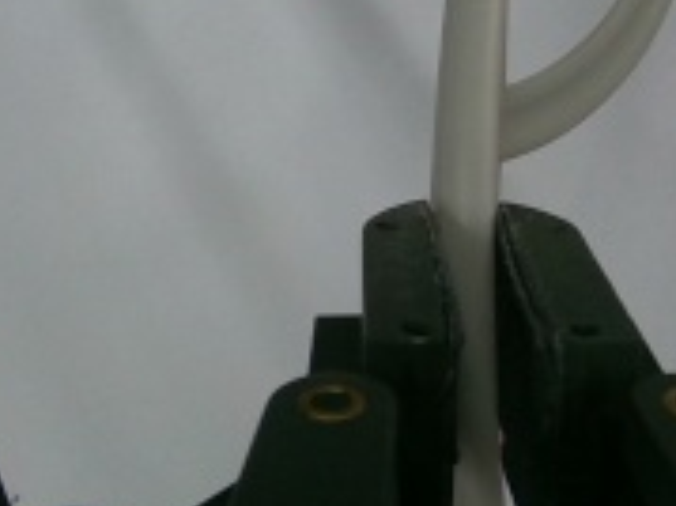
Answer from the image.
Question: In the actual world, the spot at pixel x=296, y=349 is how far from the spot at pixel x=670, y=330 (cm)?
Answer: 7.7

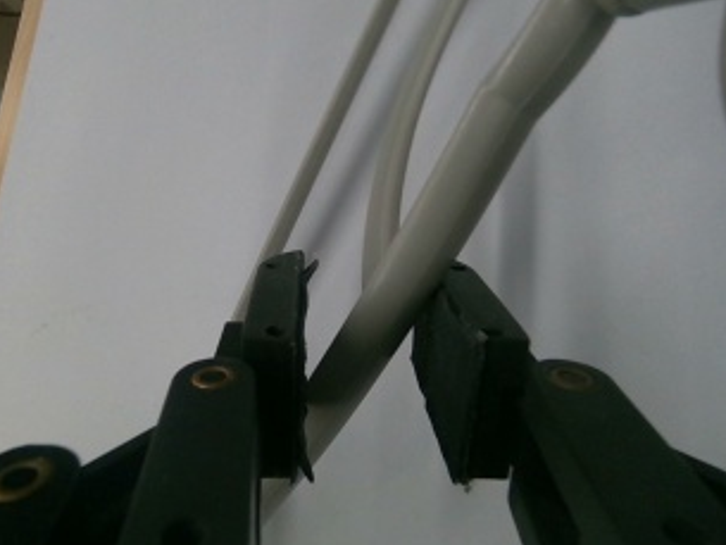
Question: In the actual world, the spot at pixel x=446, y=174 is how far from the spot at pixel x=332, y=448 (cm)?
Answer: 10.8

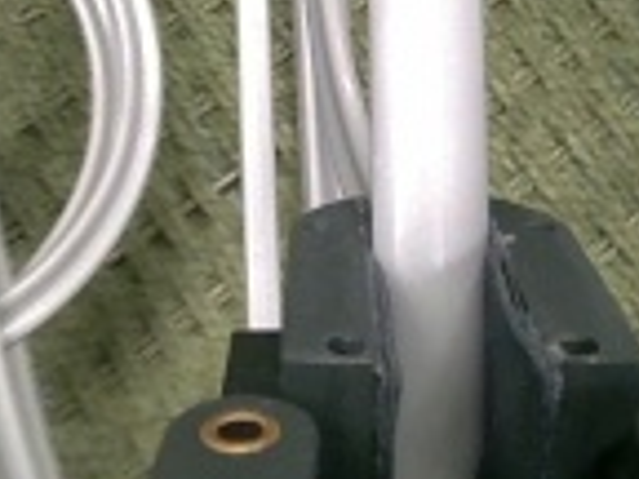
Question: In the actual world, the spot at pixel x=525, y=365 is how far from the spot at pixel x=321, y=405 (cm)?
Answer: 1.8

